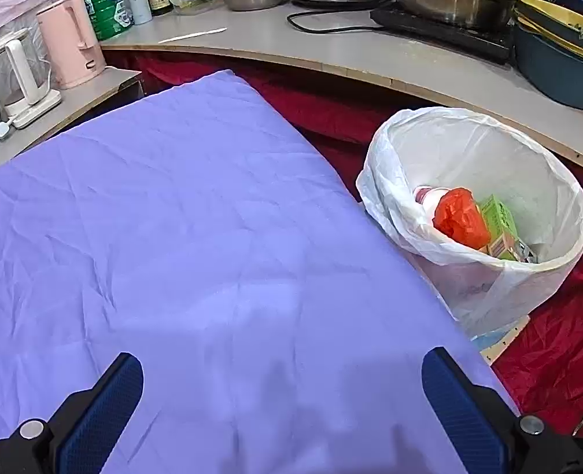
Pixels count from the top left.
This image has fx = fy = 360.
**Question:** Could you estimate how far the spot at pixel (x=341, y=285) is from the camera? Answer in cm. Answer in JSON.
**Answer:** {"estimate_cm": 28.6}

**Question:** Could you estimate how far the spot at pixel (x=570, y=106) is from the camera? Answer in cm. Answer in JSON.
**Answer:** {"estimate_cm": 41.9}

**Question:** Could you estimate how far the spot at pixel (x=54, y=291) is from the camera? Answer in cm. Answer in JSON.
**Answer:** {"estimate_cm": 28.7}

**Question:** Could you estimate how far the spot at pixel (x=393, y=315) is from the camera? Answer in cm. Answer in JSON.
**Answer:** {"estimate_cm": 26.5}

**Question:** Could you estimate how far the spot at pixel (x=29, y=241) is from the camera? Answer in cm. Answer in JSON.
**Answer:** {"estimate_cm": 33.5}

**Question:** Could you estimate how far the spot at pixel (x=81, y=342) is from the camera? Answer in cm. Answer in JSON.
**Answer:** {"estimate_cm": 25.2}

